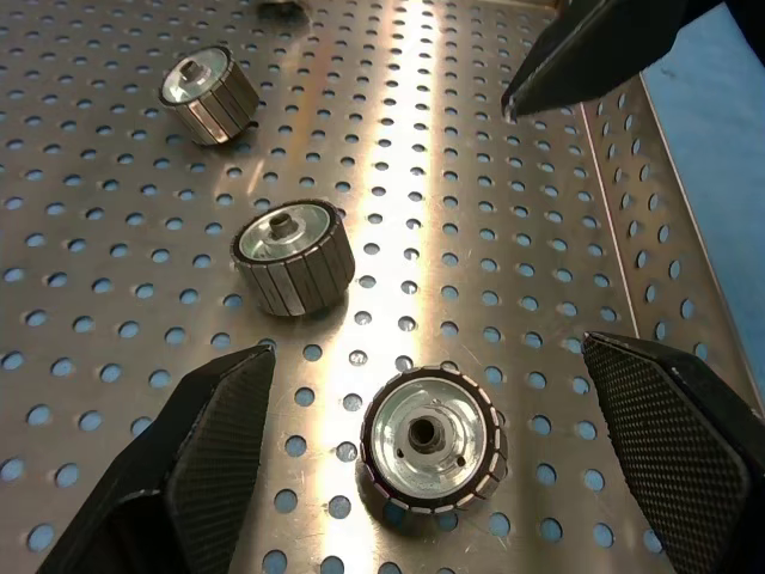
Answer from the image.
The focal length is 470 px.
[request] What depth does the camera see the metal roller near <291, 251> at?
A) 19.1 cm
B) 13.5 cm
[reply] B)
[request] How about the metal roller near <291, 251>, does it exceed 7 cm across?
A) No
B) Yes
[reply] A)
